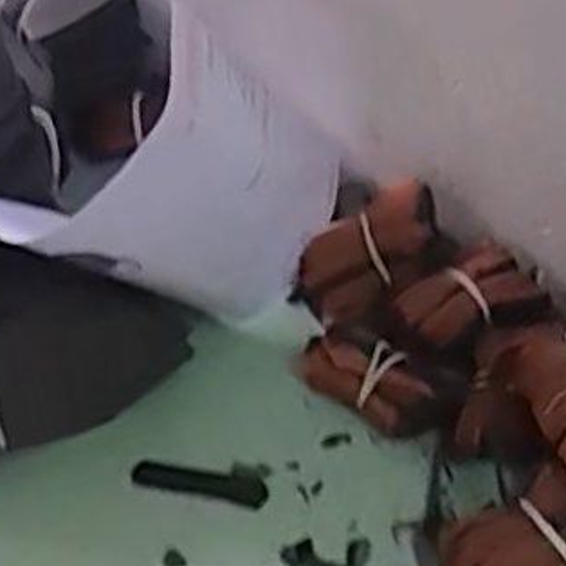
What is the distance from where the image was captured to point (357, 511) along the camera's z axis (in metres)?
0.529

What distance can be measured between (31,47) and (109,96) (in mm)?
57

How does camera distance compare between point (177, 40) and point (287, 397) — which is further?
point (287, 397)

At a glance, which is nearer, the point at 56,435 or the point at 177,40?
the point at 177,40

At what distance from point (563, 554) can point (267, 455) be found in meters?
0.150

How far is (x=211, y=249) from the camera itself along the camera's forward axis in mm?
545

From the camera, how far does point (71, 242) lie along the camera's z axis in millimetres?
500

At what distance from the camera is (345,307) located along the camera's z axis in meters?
0.586

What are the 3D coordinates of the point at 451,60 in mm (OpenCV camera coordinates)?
(81, -107, 527)

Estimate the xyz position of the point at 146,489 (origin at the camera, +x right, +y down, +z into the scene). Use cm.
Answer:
(-6.5, 9.8, 54.3)

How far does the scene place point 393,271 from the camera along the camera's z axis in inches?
22.54

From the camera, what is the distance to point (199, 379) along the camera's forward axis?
1.907 ft

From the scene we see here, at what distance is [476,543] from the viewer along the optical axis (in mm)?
487

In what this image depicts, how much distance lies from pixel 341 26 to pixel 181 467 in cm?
23.4

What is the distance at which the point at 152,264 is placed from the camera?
53.0 cm

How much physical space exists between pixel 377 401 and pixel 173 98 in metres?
0.178

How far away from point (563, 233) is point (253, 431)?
0.183m

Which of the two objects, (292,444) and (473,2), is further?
(292,444)

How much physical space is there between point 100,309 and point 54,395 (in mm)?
49

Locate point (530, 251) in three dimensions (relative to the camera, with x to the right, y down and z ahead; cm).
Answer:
(12.8, -1.6, 57.3)

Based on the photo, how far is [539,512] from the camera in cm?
49.2
